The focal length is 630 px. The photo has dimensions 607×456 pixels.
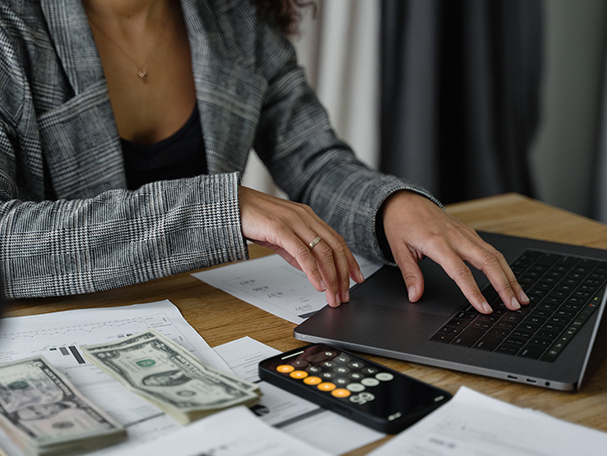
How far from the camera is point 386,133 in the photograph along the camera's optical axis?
2086 millimetres

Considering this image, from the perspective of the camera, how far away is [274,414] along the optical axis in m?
0.51

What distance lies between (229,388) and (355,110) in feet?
5.33

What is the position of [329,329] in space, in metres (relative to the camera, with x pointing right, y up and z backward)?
(0.03, -0.10, -0.65)

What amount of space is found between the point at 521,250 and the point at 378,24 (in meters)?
1.28

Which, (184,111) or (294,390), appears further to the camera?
(184,111)

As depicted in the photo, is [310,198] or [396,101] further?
[396,101]

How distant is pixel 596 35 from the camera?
2369 millimetres

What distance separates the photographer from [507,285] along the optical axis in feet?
2.33

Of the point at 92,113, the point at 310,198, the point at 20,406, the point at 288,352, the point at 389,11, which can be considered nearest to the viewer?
the point at 20,406

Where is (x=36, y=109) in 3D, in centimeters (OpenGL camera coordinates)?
(-38, 17, -89)

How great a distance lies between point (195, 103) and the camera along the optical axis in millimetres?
1112

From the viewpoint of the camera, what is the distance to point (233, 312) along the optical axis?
2.42 feet

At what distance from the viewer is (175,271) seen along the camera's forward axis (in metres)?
0.77

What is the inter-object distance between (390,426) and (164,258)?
0.38 meters

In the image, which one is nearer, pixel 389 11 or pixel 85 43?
pixel 85 43

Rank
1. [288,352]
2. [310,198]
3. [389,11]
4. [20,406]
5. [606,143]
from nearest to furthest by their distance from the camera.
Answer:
[20,406]
[288,352]
[310,198]
[389,11]
[606,143]

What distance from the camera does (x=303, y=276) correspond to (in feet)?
2.82

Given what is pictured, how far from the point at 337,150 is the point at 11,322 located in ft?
2.03

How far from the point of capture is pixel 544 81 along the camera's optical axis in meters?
2.37

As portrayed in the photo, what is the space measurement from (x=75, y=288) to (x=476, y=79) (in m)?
1.61

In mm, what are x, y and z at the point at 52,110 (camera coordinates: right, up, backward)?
(-355, 166, -889)

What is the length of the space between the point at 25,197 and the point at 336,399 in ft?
2.04
